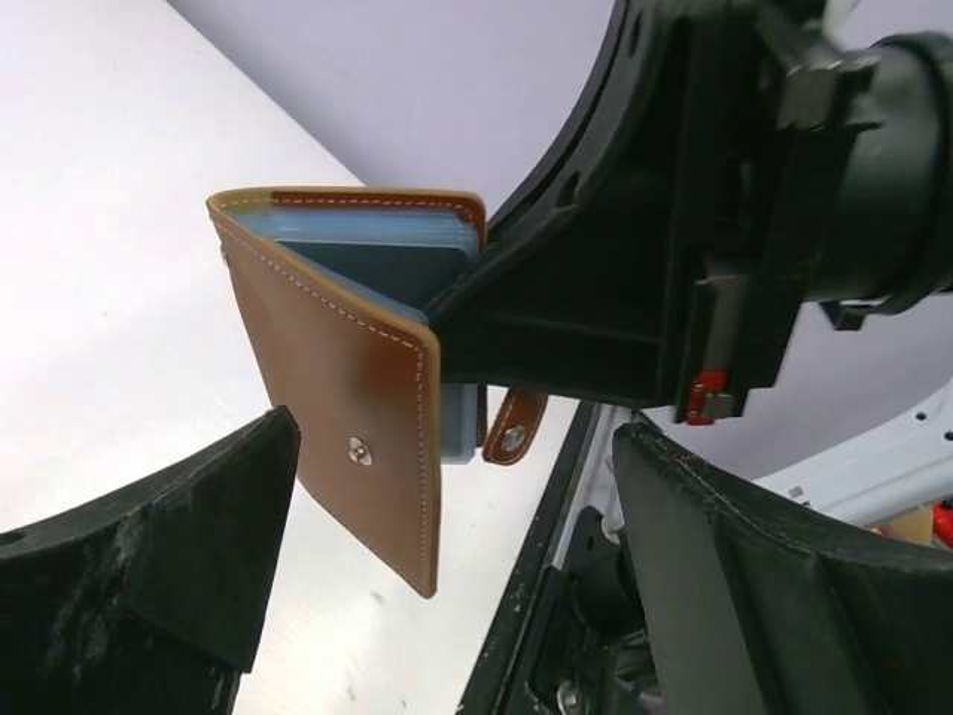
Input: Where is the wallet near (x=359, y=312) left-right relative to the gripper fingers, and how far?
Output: 1.8 centimeters left or so.
